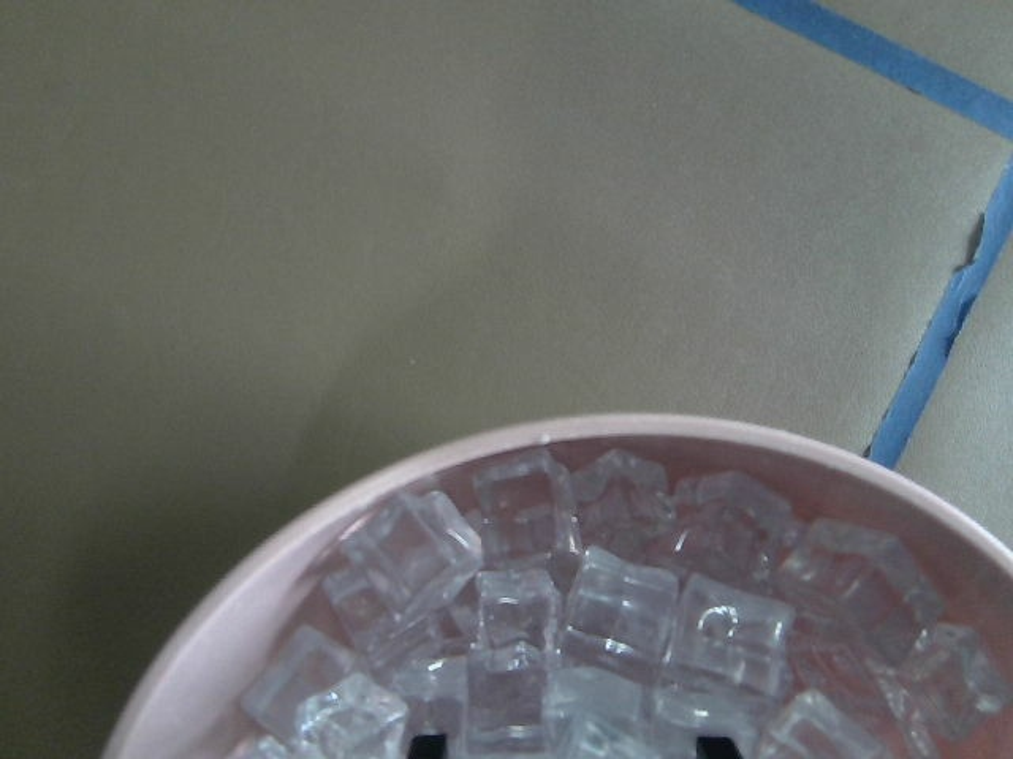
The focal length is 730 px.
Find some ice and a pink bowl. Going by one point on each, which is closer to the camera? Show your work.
Ice: at (621, 604), depth ≈ 17.2 cm
Pink bowl: at (181, 712), depth ≈ 14.2 cm
Comparison: 14.2 < 17.2
Closer: pink bowl
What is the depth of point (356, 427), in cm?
22.2
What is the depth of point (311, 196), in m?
0.217
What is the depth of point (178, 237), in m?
0.217
